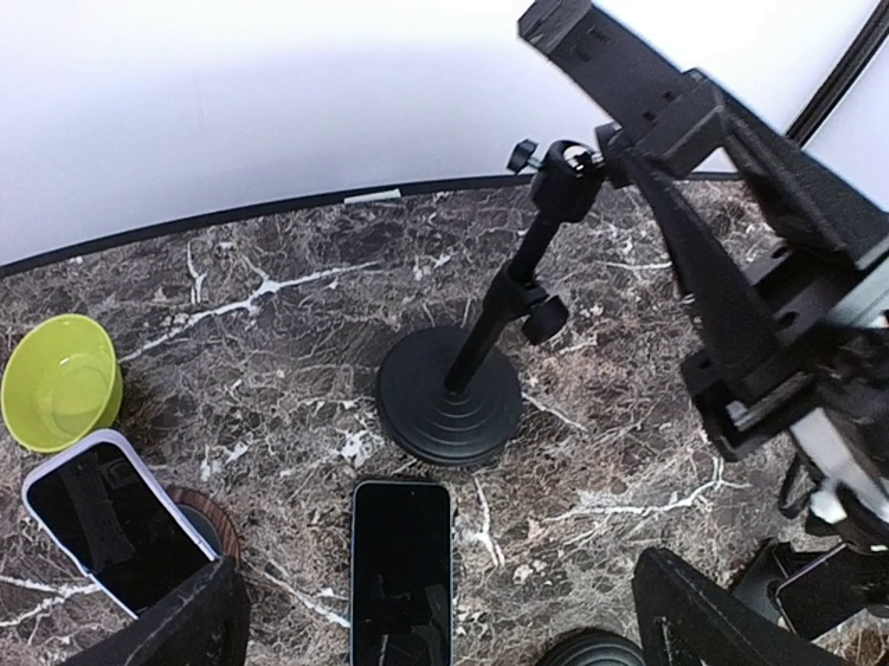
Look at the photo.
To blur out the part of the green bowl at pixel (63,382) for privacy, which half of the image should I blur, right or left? Left
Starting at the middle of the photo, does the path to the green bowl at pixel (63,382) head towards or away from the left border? Towards
